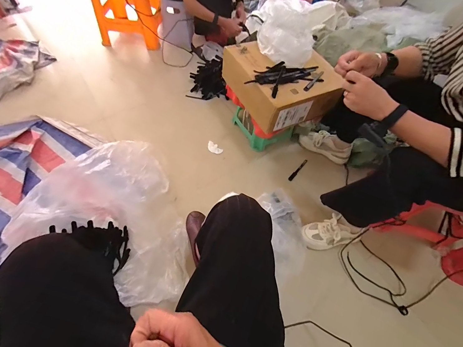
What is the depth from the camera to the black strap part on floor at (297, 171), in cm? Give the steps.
Edge pixels: (306, 159), (288, 180)
Physical size parallel to the image plane ≈ 13.0 cm
Apparent size = √((306 - 288)² + (180 - 159)²) = 28 px
Focal length ≈ 230 px
Depth = focal length · physical size / apparent size = 230 · 13.0 / 28 = 106.8 cm
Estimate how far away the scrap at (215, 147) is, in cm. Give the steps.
Edge pixels: (207, 143), (222, 152)
Physical size parallel to the image plane ≈ 8.1 cm
Apparent size = √((222 - 207)² + (152 - 143)²) = 17 px
Depth = focal length · physical size / apparent size = 230 · 8.1 / 17 = 109.6 cm
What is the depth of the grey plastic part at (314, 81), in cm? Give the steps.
Edge pixels: (304, 91), (323, 72)
Physical size parallel to the image plane ≈ 10.3 cm
Apparent size = √((323 - 304)² + (91 - 72)²) = 27 px
Depth = focal length · physical size / apparent size = 230 · 10.3 / 27 = 87.7 cm
